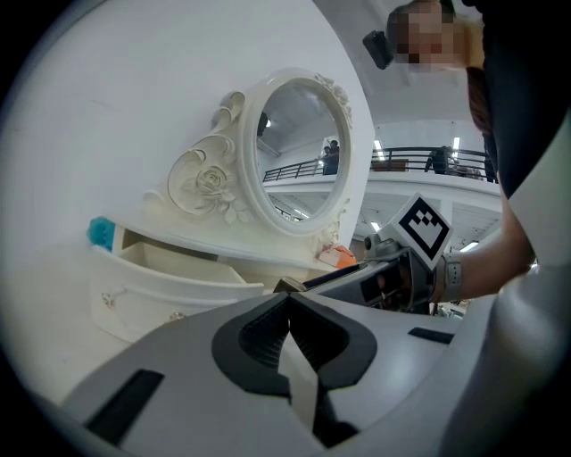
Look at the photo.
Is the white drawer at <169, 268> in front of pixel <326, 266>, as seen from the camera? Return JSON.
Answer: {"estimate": true}
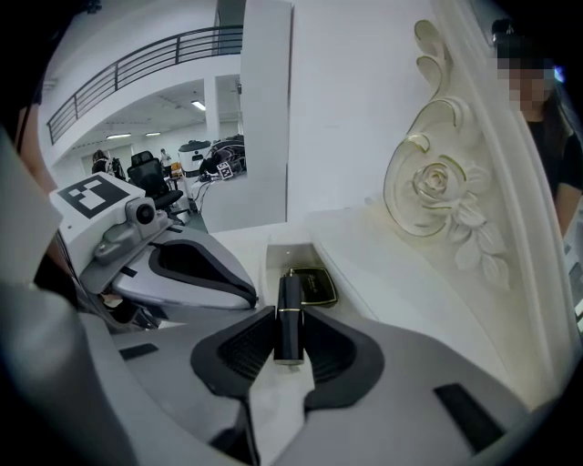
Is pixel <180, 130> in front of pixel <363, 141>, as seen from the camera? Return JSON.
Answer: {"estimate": false}
